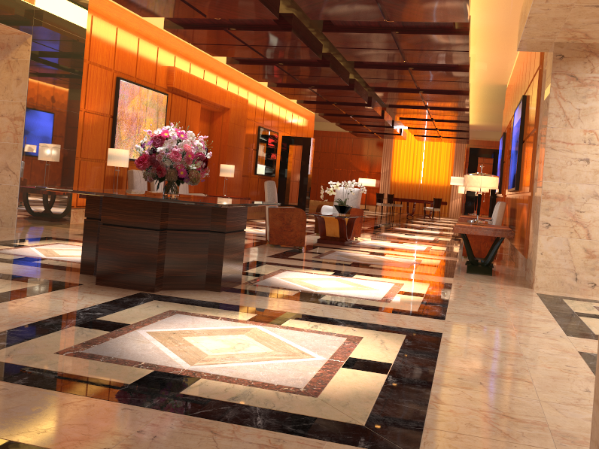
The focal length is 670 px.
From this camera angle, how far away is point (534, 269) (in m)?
7.49

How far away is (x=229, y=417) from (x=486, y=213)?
1180 inches

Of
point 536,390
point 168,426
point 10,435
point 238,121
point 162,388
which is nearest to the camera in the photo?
point 10,435

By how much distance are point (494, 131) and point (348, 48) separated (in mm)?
21517

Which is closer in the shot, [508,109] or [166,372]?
[166,372]

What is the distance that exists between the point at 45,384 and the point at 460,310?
3680mm

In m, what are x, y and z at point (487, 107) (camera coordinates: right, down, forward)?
(6.57, -4.09, 23.24)

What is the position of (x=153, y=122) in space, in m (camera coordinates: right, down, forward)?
(-2.89, -2.03, 13.08)

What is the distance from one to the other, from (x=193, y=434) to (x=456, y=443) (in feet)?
3.27

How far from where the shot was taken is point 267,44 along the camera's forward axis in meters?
11.2

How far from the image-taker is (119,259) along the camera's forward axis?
530 cm

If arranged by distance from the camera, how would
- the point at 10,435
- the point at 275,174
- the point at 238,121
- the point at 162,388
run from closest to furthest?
the point at 10,435 → the point at 162,388 → the point at 238,121 → the point at 275,174

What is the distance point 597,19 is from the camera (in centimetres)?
625

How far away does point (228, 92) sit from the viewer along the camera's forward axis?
16.6m

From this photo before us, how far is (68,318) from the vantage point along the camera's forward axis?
4.11 m

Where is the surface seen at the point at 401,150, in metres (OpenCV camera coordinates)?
(4.91, -3.56, 32.06)

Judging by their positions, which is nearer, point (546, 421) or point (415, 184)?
point (546, 421)

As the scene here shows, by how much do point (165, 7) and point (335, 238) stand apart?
4567mm

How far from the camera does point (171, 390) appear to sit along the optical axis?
115 inches

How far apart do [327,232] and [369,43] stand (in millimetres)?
3159

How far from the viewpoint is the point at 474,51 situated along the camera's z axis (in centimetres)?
1449

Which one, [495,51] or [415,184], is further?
[415,184]

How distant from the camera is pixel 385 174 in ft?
105
